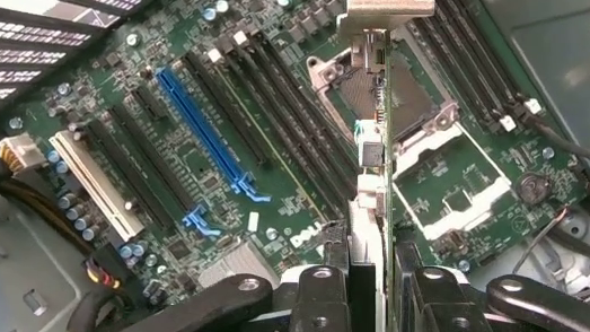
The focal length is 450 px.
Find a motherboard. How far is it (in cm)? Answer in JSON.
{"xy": [197, 134], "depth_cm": 30.0}
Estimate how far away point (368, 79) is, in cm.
30.5
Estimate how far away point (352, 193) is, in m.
0.311
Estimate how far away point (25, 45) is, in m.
0.244
